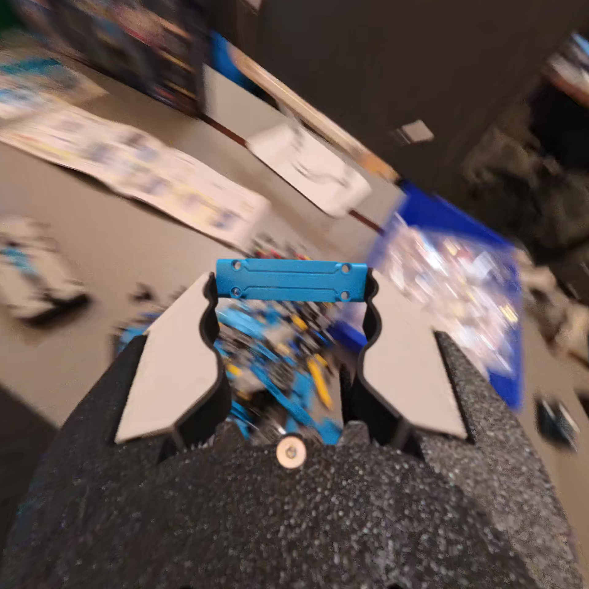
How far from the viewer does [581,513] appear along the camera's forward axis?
0.344 m

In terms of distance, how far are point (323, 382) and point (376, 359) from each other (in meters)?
0.263

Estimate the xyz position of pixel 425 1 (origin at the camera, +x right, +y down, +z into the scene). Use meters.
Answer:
(0.144, -0.320, 0.271)

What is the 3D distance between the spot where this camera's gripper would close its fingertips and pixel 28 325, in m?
0.302

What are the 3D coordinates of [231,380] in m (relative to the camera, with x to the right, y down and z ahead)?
(-0.072, 0.099, 0.282)

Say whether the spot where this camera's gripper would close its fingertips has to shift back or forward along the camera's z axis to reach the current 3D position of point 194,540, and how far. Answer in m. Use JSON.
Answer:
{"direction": "back", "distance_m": 0.112}

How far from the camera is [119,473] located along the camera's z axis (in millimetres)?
52

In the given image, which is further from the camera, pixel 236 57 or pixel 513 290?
pixel 236 57

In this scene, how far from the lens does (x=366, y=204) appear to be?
522 mm

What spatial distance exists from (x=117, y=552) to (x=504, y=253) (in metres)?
0.472

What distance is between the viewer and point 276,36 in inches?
13.65

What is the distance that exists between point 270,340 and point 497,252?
0.349 m

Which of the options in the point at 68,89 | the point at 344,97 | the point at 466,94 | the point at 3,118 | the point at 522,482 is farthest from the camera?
the point at 68,89

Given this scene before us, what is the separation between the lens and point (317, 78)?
34.4 centimetres

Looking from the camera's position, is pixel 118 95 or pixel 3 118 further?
pixel 118 95

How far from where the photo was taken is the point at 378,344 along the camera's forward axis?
3.27 inches

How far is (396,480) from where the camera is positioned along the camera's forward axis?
0.155 ft

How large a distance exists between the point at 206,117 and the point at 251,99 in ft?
0.467

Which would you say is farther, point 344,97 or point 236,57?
point 236,57

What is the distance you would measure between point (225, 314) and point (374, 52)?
37.8 centimetres

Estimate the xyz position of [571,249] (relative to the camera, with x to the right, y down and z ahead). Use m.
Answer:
(1.881, -0.305, 1.679)

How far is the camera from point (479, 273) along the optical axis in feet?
1.103

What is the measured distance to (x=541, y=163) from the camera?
1828mm

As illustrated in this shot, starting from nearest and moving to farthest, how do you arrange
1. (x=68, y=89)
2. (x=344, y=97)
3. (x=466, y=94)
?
(x=466, y=94)
(x=344, y=97)
(x=68, y=89)

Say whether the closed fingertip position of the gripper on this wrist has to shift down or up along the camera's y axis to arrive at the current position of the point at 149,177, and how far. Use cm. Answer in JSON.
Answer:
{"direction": "up", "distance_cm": 16.4}

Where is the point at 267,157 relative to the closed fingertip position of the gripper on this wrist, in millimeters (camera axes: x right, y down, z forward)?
(-54, -259, 342)

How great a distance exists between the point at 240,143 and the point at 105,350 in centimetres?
43.8
